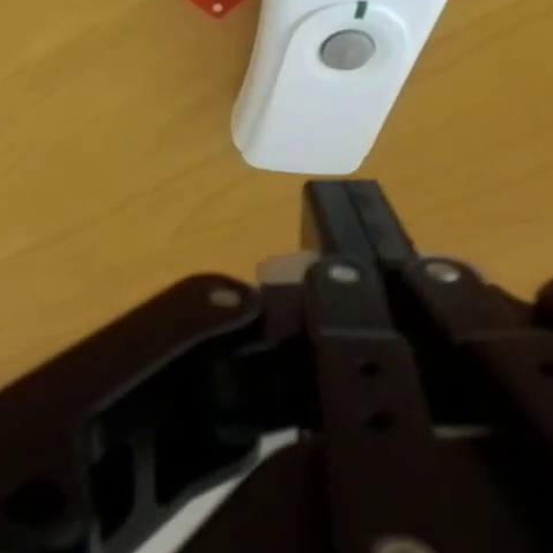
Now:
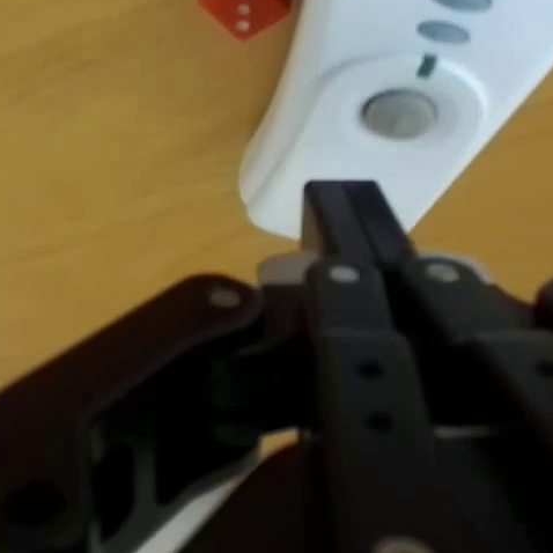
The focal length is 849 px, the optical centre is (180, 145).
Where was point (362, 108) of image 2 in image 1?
[320, 48]
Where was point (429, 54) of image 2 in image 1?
[361, 0]
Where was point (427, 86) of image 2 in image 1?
[363, 24]
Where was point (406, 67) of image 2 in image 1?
[347, 12]
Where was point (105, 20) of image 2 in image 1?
[110, 20]
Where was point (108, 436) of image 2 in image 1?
on the gripper
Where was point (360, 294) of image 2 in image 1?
on the gripper
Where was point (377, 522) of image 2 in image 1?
on the gripper
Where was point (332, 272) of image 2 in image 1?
on the gripper
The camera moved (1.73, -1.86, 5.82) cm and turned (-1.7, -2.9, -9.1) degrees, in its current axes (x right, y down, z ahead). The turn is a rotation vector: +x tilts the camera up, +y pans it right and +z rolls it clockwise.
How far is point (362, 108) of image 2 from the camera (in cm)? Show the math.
In image 1: (320, 48)
Lens distortion: small
Without the rotation = (320, 48) rotated by (1.7, 2.9, 9.1) degrees = (381, 49)
Disparity in y = 49 - 108 = -59 px
Pixels from centre = 49 - 145 = -96 px
Depth = (focal length * move down - pixels from centre * move ahead) / disparity = (849 * (-1.86) - (-96) * 5.82) / (-59) = (-1579.14 - (-558.72)) / (-59) = -1020.42 / (-59) = 17.3 cm
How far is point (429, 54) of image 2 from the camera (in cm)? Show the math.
In image 1: (361, 0)
Lens distortion: small
Without the rotation = (361, 0) rotated by (1.7, 2.9, 9.1) degrees = (430, 7)
Disparity in y = 7 - 54 = -47 px
Pixels from centre = 7 - 145 = -138 px
Depth = (focal length * move down - pixels from centre * move ahead) / disparity = (849 * (-1.86) - (-138) * 5.82) / (-47) = (-1579.14 - (-803.16)) / (-47) = -775.98 / (-47) = 16.5 cm
